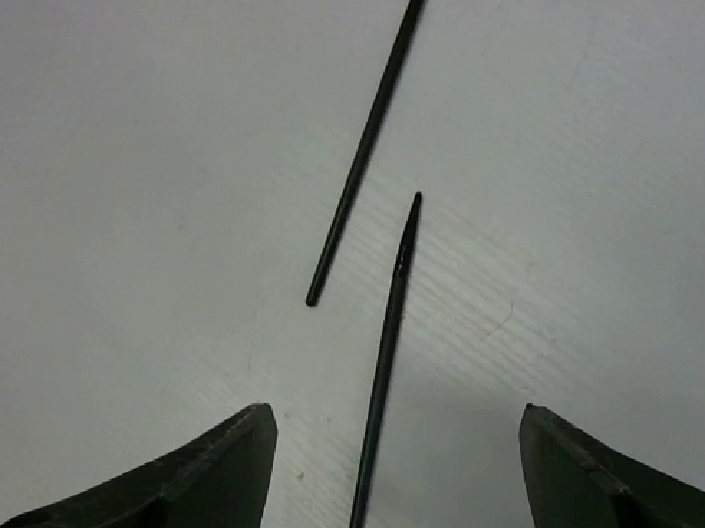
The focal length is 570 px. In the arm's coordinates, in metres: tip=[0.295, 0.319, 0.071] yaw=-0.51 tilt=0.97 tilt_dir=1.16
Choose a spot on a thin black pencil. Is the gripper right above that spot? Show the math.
Thin black pencil: pixel (376, 426)
Going straight down, the gripper lands at: (423, 411)
Offset right in the image ≈ -0.018 m
Offset up in the image ≈ -0.005 m
Image right, in the arm's axes = (cos(yaw), sin(yaw)) = (cos(-0.51), sin(-0.51)) = (0.873, -0.488)
Image up, in the arm's axes = (-sin(yaw), cos(yaw)) = (0.488, 0.873)
Move = offset right · image right + offset up · image up = -0.018 · (0.873, -0.488) + (-0.005) · (0.488, 0.873) = (-0.018, 0.004) m
Goal = tip + move = (0.295, 0.319) + (-0.018, 0.004) = (0.277, 0.323) m
Distance to move = √((-0.018)² + 0.004²) = 0.018 m
Lined up (within 0.02 m)? 0.018 < 0.02, so yes
